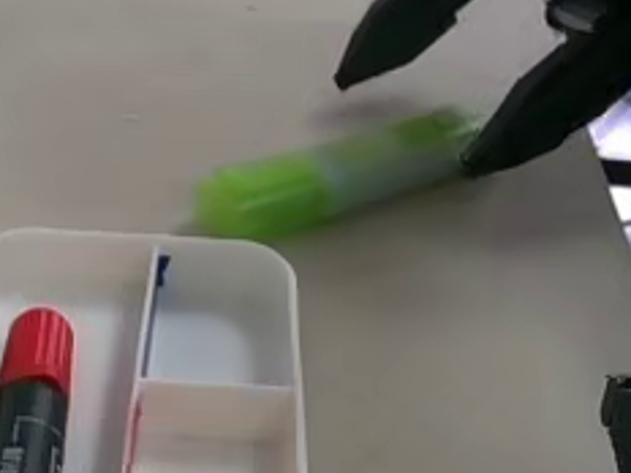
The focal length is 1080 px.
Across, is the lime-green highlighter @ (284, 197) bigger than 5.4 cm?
no
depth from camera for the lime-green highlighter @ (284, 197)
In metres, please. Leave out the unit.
0.313
